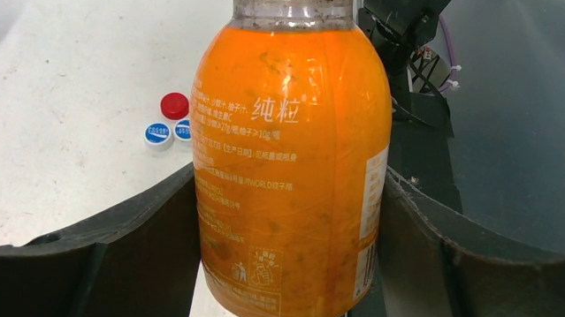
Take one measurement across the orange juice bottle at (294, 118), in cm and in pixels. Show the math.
Real size ≈ 5.5 cm
Edges: (191, 118), (390, 118)
Apparent size = 390 - 191 = 199 px
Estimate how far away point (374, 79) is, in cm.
10.2
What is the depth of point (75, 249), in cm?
6.4
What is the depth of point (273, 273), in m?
0.108
